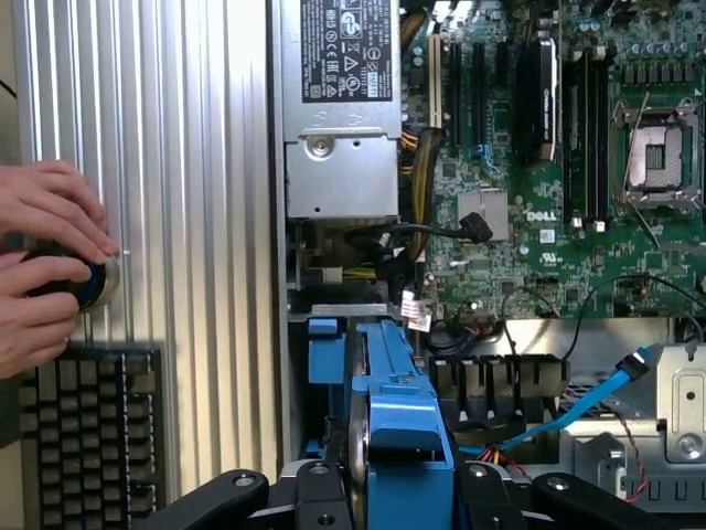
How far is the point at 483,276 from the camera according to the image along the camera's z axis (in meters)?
0.39

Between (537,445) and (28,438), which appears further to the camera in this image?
(28,438)

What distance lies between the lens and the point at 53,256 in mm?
353

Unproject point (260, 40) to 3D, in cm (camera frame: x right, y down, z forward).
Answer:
(-8.7, -21.9, 41.1)

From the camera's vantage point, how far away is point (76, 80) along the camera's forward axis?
0.42 m

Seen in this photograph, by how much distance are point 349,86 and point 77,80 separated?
0.33 meters

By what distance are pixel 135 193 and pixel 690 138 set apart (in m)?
0.52

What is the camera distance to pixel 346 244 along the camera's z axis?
394mm

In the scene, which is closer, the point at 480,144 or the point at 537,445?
the point at 537,445

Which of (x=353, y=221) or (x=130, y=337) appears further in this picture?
(x=130, y=337)

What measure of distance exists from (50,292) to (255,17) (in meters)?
0.31

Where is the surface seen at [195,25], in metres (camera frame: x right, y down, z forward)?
(-0.150, -0.234, 0.411)

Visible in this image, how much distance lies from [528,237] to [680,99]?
7.10 inches

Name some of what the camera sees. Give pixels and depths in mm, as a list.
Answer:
- keyboard (89, 432): 393 mm

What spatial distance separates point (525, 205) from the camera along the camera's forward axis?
0.39 meters

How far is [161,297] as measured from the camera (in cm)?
42.2

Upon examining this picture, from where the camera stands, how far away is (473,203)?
1.253 ft

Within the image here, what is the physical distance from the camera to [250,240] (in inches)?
16.52
